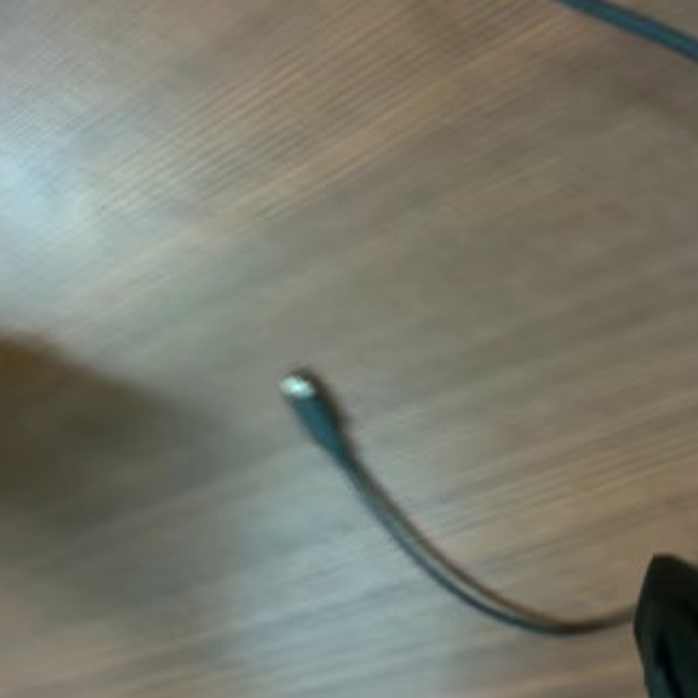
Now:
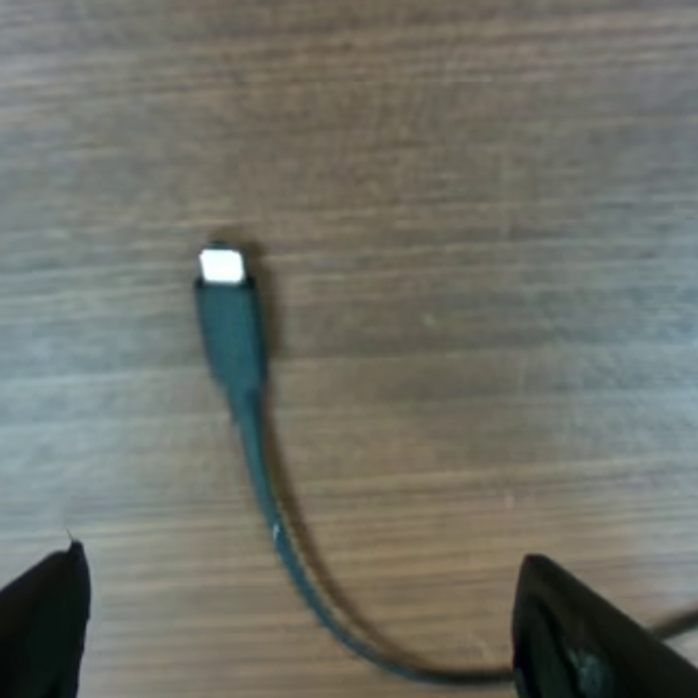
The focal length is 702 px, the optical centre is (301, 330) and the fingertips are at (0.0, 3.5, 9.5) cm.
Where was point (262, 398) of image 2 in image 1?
[347, 449]
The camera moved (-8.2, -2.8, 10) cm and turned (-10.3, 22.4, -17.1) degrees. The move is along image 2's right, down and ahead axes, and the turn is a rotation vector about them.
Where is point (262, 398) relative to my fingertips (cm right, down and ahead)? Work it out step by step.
In image 1: (347, 449)
Lens distortion: small
With the camera's turn undone = (347, 449) rotated by (10.3, -22.4, 17.1) degrees = (49, 291)
Parallax in x = 49 - 262 = -213 px
Pixels from centre = 49 - 301 = -252 px
Depth = (focal length × move right - pixels from centre × move ahead) / parallax = (702 × (-8.2) - (-252) × 10) / (-213) = (-5756.4 - (-2520)) / (-213) = -3236.4 / (-213) = 15.2 cm
Right of the camera = (x - centre x) × depth / focal length = (262 - 301) × 15.2 / 702 = -0.8 cm
Down from the camera = (y - centre y) × depth / focal length = (398 - 330) × 15.2 / 702 = 1.5 cm
Offset = (right, down, depth) - fingertips = (-0.8, 1.5, 15.2) - (0.0, 3.5, 9.5) = (-0.8, -2.0, 5.7) cm
Would closing now pinch that exact spot? no
